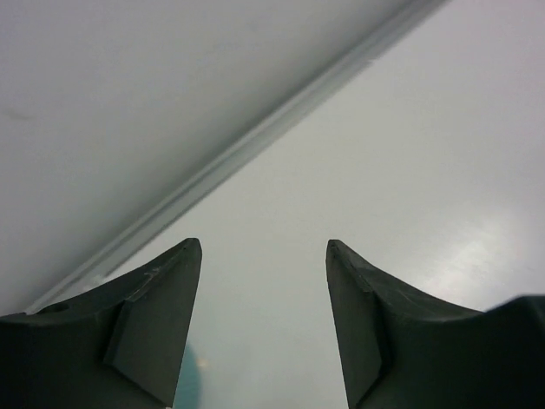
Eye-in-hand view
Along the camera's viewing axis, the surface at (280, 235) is 17 inches out.
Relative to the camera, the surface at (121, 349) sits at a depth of 3 inches.
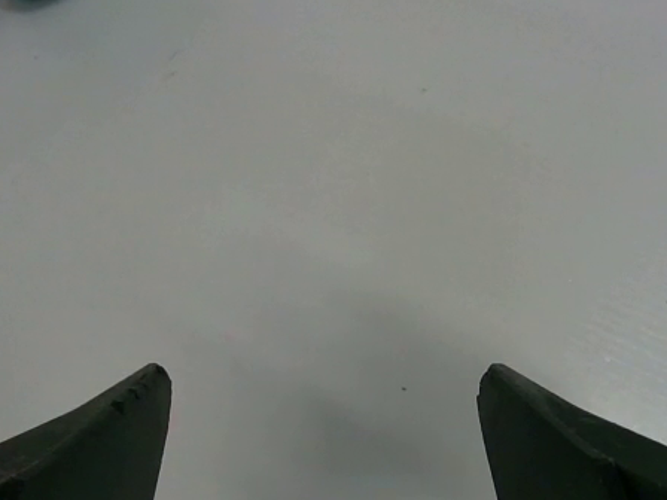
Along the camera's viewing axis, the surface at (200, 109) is 15 inches out.
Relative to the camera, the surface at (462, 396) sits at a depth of 11 inches.
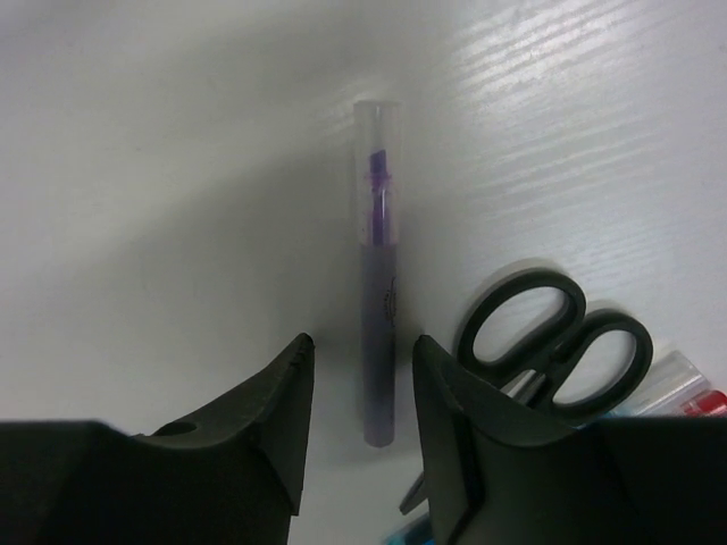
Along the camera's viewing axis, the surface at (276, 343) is 6 inches out.
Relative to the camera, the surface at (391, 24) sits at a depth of 4 inches.
